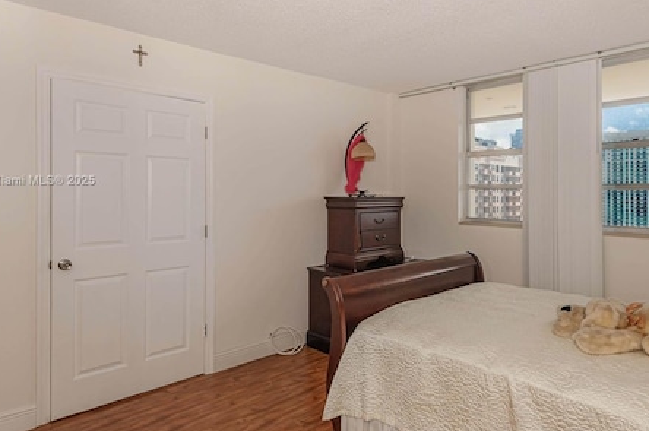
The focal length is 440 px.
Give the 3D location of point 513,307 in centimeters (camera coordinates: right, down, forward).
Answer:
(109, 53, 249)

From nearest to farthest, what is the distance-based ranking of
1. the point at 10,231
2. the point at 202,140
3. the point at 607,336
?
the point at 607,336 < the point at 10,231 < the point at 202,140

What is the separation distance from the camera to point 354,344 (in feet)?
7.42

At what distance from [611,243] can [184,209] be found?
3312 millimetres

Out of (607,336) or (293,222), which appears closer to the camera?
(607,336)

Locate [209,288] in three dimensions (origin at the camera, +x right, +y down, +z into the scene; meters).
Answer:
(-0.87, 0.56, 3.67)

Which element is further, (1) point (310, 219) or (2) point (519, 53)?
(1) point (310, 219)

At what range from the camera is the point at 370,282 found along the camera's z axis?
98.9 inches

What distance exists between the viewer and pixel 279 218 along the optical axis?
4056 mm

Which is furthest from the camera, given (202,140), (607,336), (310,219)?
(310,219)

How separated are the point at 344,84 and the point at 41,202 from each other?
2.74 meters

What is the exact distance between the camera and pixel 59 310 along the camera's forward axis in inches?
120

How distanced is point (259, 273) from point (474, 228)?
2.06 metres

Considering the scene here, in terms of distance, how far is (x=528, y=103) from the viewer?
365cm

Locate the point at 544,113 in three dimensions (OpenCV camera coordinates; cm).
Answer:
(187, -87, 353)

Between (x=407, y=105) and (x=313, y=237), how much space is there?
5.96 feet

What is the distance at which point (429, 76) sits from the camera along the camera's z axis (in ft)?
13.4

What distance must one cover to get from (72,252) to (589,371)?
2.98 meters

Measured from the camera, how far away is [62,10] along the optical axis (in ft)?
9.36

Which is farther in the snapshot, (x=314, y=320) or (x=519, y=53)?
(x=314, y=320)

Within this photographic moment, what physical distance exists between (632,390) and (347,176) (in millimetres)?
3230

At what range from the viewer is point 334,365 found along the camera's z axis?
2.39 meters

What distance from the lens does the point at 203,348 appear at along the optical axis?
12.0 feet
